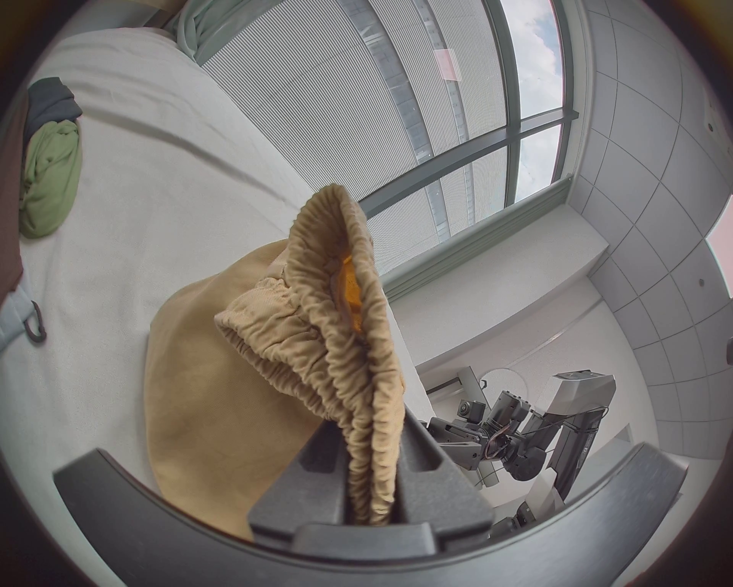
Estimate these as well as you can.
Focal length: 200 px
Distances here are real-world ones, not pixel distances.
The distance separating the spot at pixel x=472, y=372 and the spot at pixel x=459, y=453 is roughly 2.21 m.
The distance from the camera to the spot at pixel x=364, y=171 is 1.20 m.
The estimated depth of the spot at pixel x=527, y=320 from the camera is 2.06 m.
The vector from the spot at pixel x=511, y=249 to the spot at pixel x=366, y=176 has a length of 1.73 m.
The camera's distance to the spot at pixel x=511, y=249 comes out to 1.84 m.
Out of the spot at pixel x=366, y=176 and the spot at pixel x=472, y=372, the one further from the camera is the spot at pixel x=472, y=372.
distance from the spot at pixel x=527, y=320 to the spot at pixel x=364, y=171 is roughly 2.52 m
The spot at pixel x=459, y=453 has a depth from the camera of 0.17 m.
